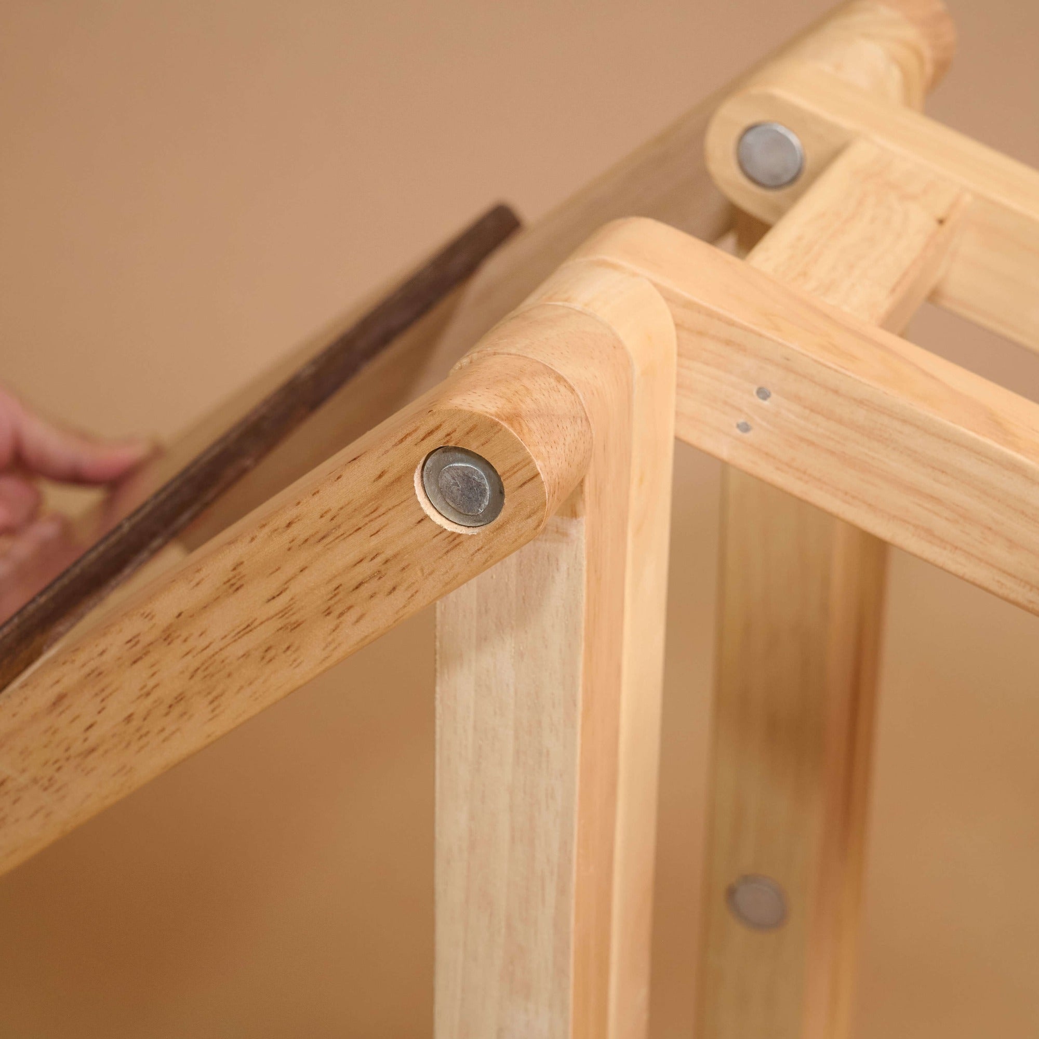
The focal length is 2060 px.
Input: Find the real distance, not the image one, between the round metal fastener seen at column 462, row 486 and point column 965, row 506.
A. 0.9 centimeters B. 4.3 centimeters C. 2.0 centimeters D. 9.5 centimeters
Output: D
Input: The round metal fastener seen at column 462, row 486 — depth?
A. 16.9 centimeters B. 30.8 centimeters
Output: B
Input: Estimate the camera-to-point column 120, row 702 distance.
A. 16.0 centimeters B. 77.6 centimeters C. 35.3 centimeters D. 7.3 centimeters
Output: C
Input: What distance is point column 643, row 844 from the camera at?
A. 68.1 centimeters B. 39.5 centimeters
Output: B
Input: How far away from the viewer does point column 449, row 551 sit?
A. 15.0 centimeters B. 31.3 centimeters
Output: B
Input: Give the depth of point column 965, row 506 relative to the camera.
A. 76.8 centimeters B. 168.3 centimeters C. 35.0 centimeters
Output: C
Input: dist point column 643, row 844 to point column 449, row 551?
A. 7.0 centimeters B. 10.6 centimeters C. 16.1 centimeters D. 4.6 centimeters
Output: B
